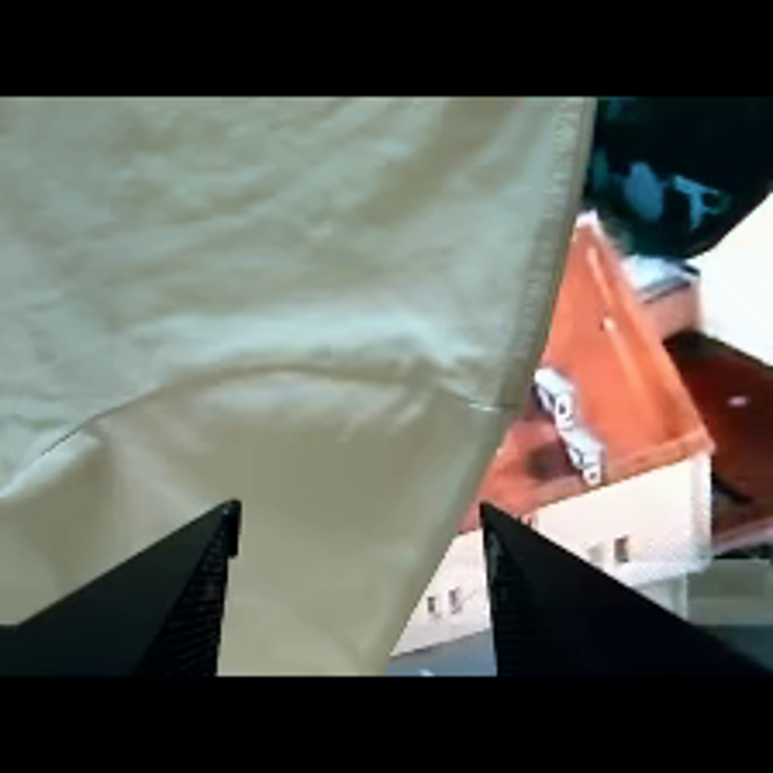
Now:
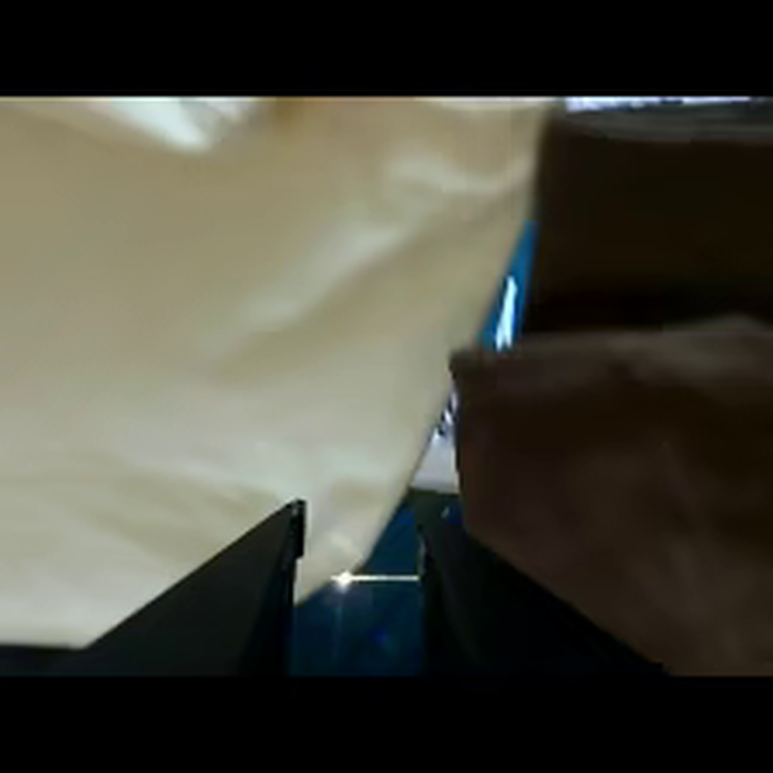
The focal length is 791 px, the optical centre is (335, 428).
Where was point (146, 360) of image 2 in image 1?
[391, 277]
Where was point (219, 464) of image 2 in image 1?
[501, 387]
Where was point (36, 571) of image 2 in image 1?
[297, 592]
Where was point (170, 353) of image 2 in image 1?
[418, 258]
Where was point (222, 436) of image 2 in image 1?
[499, 347]
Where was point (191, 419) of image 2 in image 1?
[456, 336]
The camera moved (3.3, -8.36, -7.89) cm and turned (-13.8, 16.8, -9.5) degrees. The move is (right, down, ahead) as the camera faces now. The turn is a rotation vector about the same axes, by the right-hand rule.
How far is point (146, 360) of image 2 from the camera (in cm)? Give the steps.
In image 1: (391, 277)
Lens distortion: small
Corrected for the turn = (391, 277) rotated by (13.8, -16.8, 9.5) degrees = (195, 53)
Parallax in y = 53 − 360 = -307 px
Pixels from centre = 53 − 428 = -375 px
Depth = (focal length × move down − pixels from centre × move ahead) ÷ parallax = (791 × (-8.36) − (-375) × (-7.89)) ÷ (-307) = (-6612.76 − 2958.75) ÷ (-307) = -9571.51 ÷ (-307) = 31.2 cm
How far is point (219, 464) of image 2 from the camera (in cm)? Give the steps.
In image 1: (501, 387)
Lens distortion: small
Corrected for the turn = (501, 387) rotated by (13.8, -16.8, 9.5) degrees = (289, 202)
Parallax in y = 202 − 464 = -262 px
Pixels from centre = 202 − 428 = -226 px
Depth = (focal length × move down − pixels from centre × move ahead) ÷ parallax = (791 × (-8.36) − (-226) × (-7.89)) ÷ (-262) = (-6612.76 − 1783.14) ÷ (-262) = -8395.9 ÷ (-262) = 32.0 cm
